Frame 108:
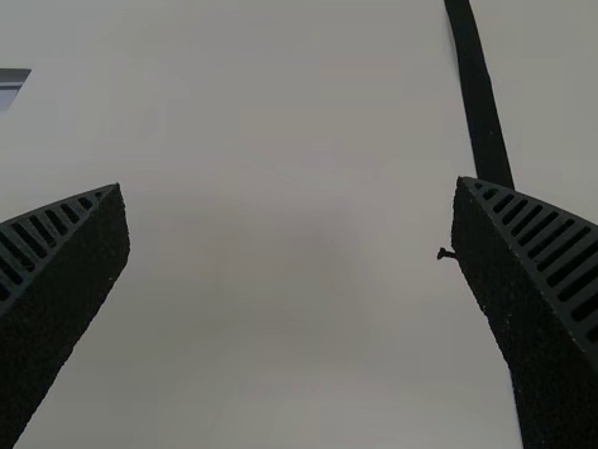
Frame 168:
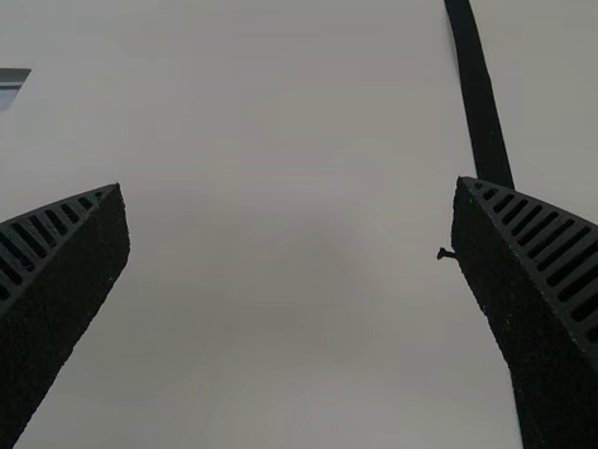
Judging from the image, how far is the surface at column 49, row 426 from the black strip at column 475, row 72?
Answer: 37.5 centimetres or so.
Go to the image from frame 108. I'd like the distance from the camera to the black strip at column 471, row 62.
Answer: Its depth is about 39.9 centimetres.
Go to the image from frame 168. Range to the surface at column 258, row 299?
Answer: Somewhere near 29.1 centimetres.
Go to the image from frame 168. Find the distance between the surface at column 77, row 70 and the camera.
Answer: It's about 41.0 centimetres away.
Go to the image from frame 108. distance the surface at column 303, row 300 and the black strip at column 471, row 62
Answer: Roughly 25.1 centimetres in a straight line.
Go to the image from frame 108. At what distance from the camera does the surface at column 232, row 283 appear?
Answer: It's about 29.8 centimetres away.
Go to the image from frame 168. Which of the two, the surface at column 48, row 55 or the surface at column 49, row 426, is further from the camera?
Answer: The surface at column 48, row 55 is more distant.
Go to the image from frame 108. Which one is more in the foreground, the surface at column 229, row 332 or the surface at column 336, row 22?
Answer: The surface at column 229, row 332 is the nearer one.
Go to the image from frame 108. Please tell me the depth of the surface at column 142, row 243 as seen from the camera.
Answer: I'd say 31.5 centimetres.
